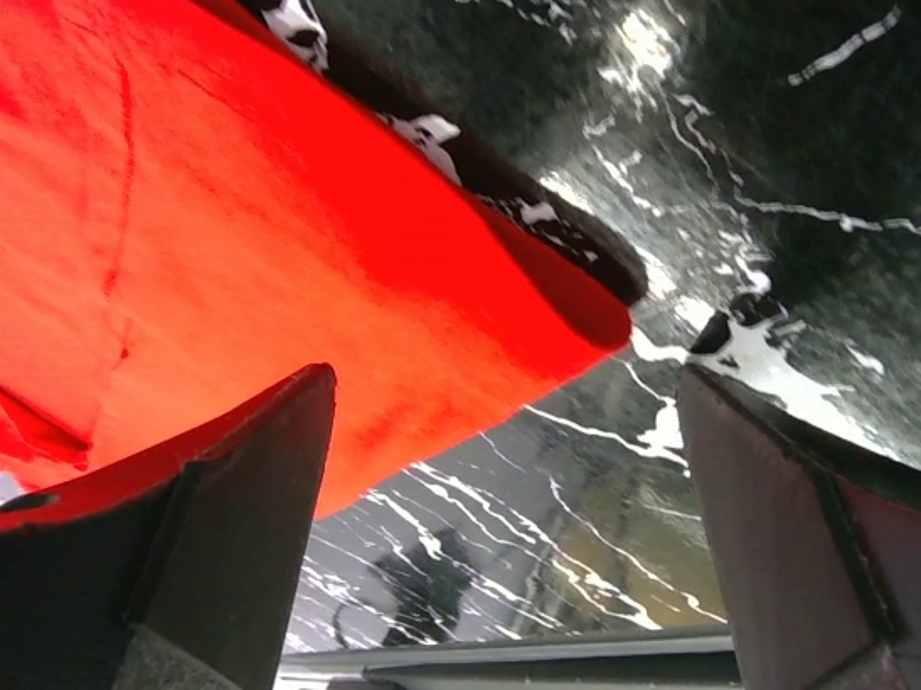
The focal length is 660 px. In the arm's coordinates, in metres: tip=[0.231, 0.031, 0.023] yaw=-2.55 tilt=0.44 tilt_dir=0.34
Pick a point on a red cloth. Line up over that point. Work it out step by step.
Red cloth: at (181, 239)
Where the gripper would land: (525, 341)
Offset right in the image ≈ -0.110 m
Offset up in the image ≈ -0.003 m
Image right, in the arm's axes = (cos(yaw), sin(yaw)) = (cos(-2.55), sin(-2.55)) = (-0.830, -0.558)
Image up, in the arm's axes = (-sin(yaw), cos(yaw)) = (0.558, -0.830)
Move = offset right × image right + offset up × image up = -0.110 × (-0.830, -0.558) + (-0.003) × (0.558, -0.830) = (0.090, 0.064) m
Target = tip + move = (0.231, 0.031) + (0.090, 0.064) = (0.321, 0.095) m
Distance to move = √(0.090² + 0.064²) = 0.110 m
Lined up already (within 0.02 m)? 0.110 ≥ 0.02, so no
